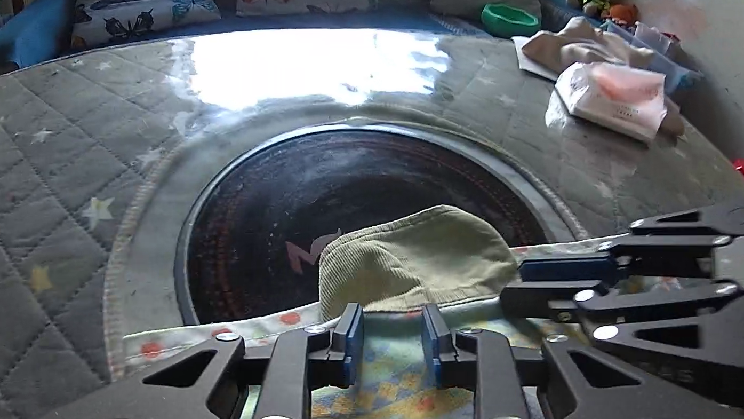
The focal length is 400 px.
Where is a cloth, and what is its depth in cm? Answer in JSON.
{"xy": [441, 255], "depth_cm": 21.5}
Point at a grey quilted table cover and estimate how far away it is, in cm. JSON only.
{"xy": [62, 141], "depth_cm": 23.7}
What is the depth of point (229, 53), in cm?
37.2
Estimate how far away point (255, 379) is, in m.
0.09
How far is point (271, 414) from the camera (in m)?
0.06
